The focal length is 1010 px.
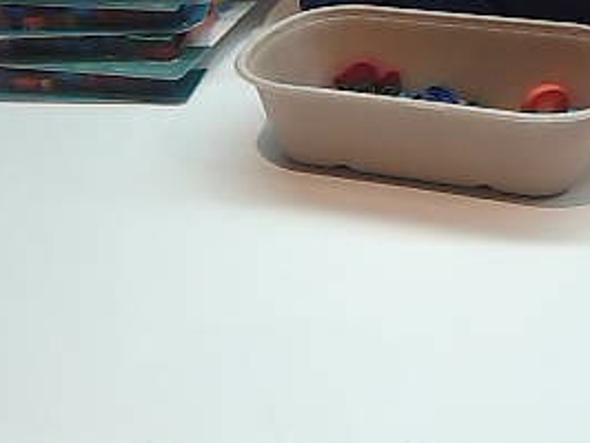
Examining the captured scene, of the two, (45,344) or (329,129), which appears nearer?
(45,344)

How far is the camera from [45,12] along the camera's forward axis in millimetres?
604

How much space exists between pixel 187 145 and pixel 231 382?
19.1 centimetres

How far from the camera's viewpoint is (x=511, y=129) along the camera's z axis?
41.9 cm

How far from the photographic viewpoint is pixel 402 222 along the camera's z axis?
440 millimetres

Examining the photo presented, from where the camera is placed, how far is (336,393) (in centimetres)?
34.8

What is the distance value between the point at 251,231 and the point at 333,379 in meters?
0.108

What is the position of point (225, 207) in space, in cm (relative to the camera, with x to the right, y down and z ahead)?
(-3.1, -0.7, 46.3)

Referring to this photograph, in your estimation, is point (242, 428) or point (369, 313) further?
point (369, 313)

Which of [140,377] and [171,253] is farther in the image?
[171,253]

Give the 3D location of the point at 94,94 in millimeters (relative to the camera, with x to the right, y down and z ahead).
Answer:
(-112, -72, 584)

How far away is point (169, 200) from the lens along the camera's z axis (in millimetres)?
471

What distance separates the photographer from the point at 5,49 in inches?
23.79

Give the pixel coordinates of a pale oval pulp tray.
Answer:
(433, 96)

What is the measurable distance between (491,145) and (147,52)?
0.239 metres

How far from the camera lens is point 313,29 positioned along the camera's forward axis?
531mm

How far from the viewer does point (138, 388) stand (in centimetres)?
36.0

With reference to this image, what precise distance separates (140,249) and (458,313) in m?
0.141
